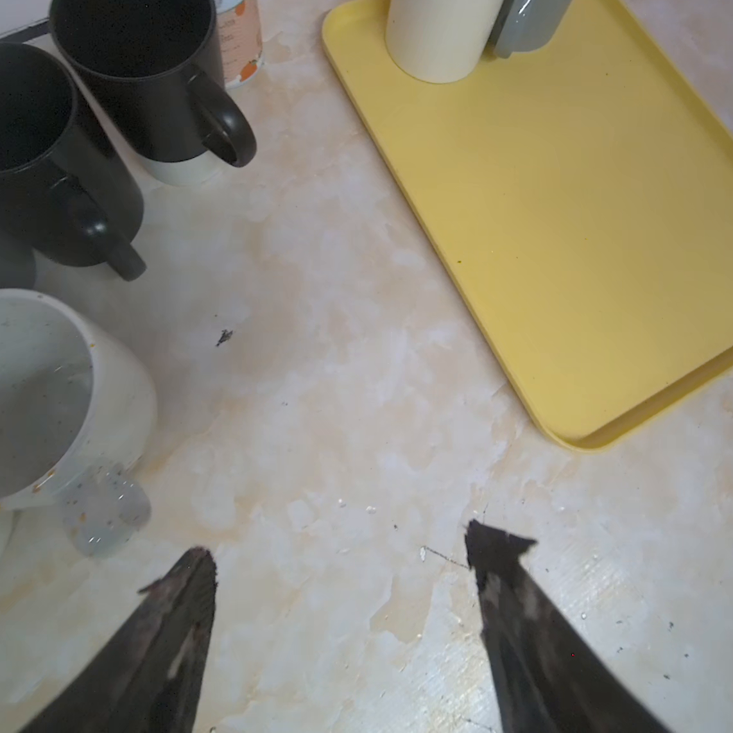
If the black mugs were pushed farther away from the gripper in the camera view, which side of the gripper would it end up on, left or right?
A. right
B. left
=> B.
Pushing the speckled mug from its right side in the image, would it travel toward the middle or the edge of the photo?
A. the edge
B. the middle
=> A.
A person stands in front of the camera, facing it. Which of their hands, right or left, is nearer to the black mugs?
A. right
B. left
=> A.
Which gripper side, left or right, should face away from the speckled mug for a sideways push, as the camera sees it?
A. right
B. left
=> A.
